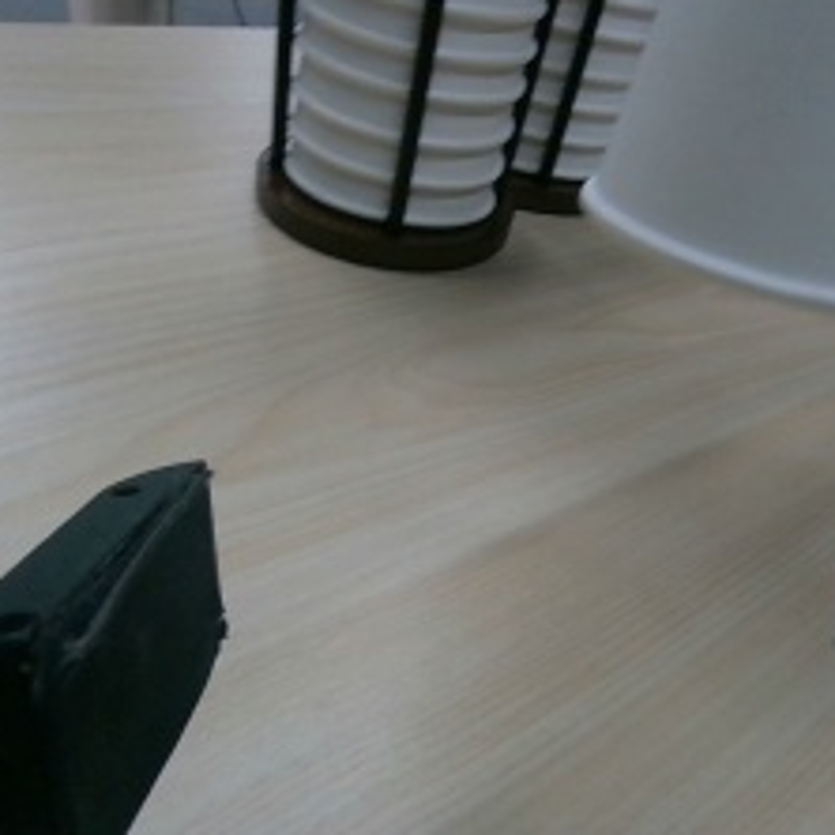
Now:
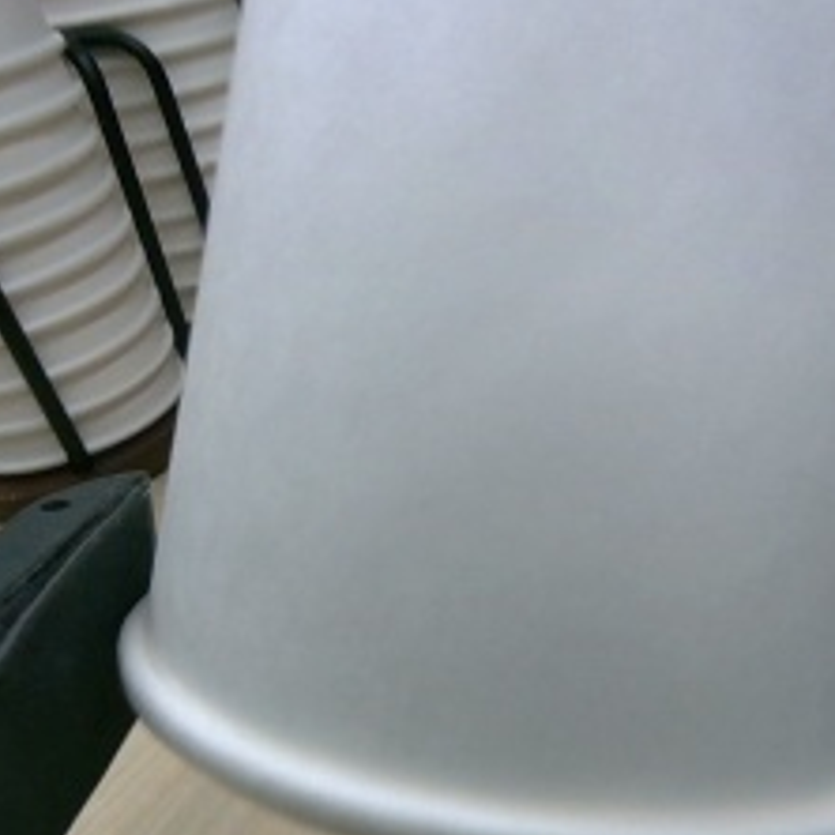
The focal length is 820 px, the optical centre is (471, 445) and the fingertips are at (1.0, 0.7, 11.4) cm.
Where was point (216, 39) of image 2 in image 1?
out of view
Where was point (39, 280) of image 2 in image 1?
[461, 58]
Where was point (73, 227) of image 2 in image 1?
[504, 30]
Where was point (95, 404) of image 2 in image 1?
[435, 185]
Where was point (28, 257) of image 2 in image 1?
[464, 35]
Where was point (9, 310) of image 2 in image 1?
[429, 71]
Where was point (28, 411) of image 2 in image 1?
[384, 163]
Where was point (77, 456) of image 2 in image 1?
[393, 221]
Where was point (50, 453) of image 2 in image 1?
[376, 206]
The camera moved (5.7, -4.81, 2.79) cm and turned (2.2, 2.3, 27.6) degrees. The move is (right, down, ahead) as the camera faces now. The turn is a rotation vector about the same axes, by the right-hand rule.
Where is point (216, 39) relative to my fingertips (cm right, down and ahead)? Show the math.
In image 1: out of view, so can't triangulate
Depth ~ 28.8 cm
Right of the camera = (x - centre x) * depth / focal length = (216 - 471) * 28.8 / 820 = -9.0 cm
Down from the camera = (y - centre y) * depth / focal length = (39 - 445) * 28.8 / 820 = -14.3 cm
From the fingertips = (right, down, depth) - fingertips = (-9.0, -14.3, 28.8) - (1.0, 0.7, 11.4) = (-10.0, -15.0, 17.4) cm
Between the fingers? no
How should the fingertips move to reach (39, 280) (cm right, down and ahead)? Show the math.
In image 1: (461, 58)
Lens distortion: small
Without the rotation = (461, 58) rotated by (-2.2, -2.3, -27.6) degrees = (261, 148)
Disparity in x = 261 - 39 = 222 px
Pixels from centre = 261 - 471 = -210 px
Depth = (focal length * move right - pixels from centre * move ahead) / disparity = (820 * 5.7 - (-210) * 2.79) / 222 = (4674 - (-585.9)) / 222 = 5259.9 / 222 = 23.7 cm
Right of the camera = (x - centre x) * depth / focal length = (39 - 471) * 23.7 / 820 = -12.5 cm
Down from the camera = (y - centre y) * depth / focal length = (280 - 445) * 23.7 / 820 = -4.8 cm
From the fingertips = (right, down, depth) - fingertips = (-12.5, -4.8, 23.7) - (1.0, 0.7, 11.4) = (-13.5, -5.5, 12.3) cm
Between the fingers? no
